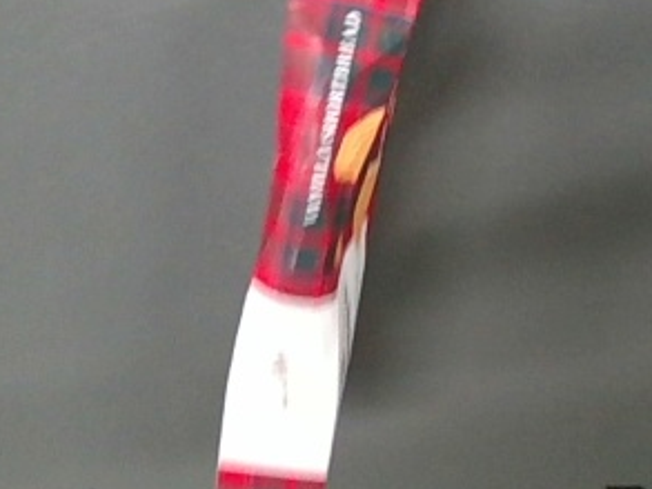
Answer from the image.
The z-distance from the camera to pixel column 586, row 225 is 15 in.
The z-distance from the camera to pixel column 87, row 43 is 15 in.
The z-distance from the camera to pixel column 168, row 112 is 15 in.
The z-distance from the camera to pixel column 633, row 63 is 14 in.
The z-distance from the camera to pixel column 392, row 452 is 17 in.
